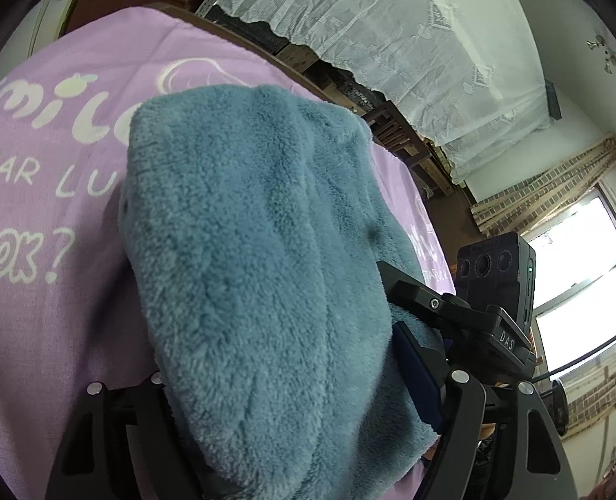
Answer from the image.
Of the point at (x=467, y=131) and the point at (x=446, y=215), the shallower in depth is the point at (x=467, y=131).
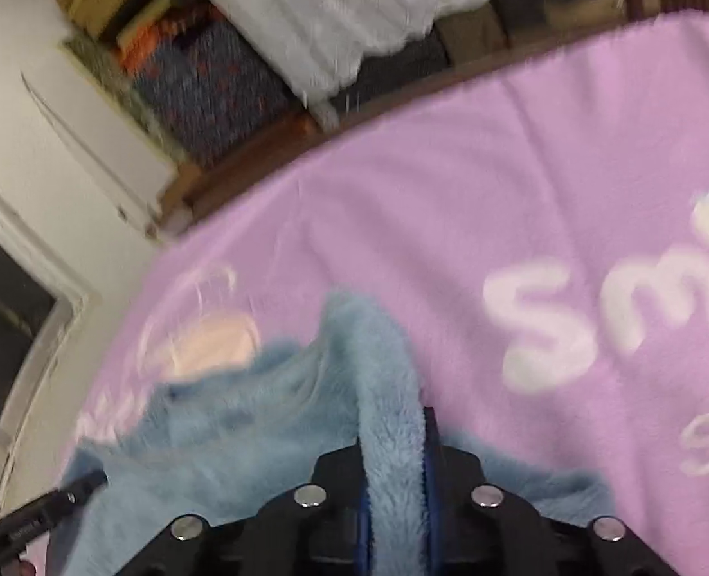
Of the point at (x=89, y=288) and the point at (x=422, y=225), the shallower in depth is the point at (x=422, y=225).
